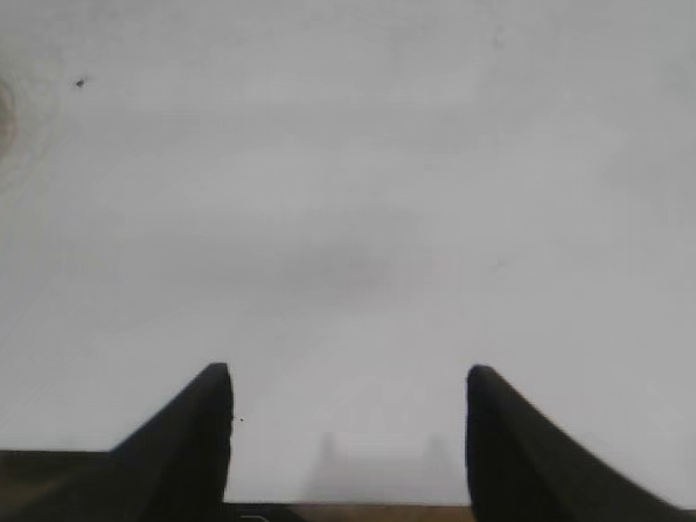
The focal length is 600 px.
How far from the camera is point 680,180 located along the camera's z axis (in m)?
0.355

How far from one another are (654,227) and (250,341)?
0.237 metres

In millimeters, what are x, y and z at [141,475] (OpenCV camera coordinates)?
(-27, 28, 80)

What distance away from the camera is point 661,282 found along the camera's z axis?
1.082ft

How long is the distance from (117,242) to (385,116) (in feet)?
0.593

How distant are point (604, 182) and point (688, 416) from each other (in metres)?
0.136

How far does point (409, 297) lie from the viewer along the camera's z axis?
13.04 inches

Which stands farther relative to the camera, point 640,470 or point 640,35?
point 640,35

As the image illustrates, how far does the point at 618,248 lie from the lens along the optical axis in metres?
0.339

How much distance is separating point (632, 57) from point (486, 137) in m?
0.116

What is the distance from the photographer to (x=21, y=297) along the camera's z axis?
0.339 m

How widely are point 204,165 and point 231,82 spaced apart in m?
0.065

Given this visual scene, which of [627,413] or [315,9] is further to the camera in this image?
[315,9]

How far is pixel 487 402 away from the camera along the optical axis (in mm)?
105

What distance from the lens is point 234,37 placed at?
412 mm

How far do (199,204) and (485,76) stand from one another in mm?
202

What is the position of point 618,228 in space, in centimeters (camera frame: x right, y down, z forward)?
(15.5, -1.9, 34.4)

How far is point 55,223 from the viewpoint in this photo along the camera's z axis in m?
0.358

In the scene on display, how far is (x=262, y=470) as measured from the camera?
0.976 feet

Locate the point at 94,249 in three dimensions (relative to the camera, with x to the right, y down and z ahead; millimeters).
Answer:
(-147, -7, 350)
